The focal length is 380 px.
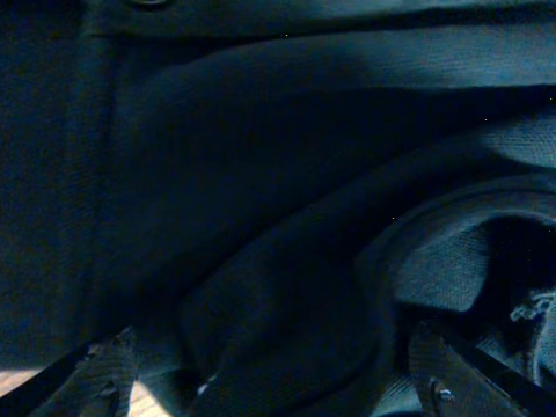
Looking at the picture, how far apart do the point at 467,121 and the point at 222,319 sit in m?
0.086

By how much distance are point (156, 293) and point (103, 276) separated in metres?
0.015

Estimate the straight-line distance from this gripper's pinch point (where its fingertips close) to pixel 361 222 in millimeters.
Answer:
39

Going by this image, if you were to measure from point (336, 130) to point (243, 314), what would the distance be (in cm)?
5.6

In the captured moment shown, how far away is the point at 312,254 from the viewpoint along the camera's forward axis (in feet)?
0.337

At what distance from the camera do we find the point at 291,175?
0.102 metres

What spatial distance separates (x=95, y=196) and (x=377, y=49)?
0.083m

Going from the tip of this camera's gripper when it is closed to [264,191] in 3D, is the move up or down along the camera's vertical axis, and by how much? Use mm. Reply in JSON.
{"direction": "up", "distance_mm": 38}

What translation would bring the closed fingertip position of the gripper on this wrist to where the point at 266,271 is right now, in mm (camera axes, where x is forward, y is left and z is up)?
(6, 1, 17)

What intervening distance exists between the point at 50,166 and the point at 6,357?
59 mm

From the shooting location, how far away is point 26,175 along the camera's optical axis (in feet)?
0.328

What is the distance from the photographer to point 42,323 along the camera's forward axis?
108 millimetres

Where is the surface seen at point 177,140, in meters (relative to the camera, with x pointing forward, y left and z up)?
(0.100, 0.027, 0.018)

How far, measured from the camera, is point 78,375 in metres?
0.069

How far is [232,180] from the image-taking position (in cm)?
10.2

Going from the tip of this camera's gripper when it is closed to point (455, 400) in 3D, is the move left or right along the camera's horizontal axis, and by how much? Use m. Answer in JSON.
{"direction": "right", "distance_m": 0.039}

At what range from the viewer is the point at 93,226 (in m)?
0.103

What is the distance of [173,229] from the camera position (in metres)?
0.103

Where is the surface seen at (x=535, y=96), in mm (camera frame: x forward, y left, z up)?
(101, -69, 30)

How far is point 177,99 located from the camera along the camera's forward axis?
9.7 centimetres

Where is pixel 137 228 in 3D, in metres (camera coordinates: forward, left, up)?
(0.103, 0.039, -0.006)
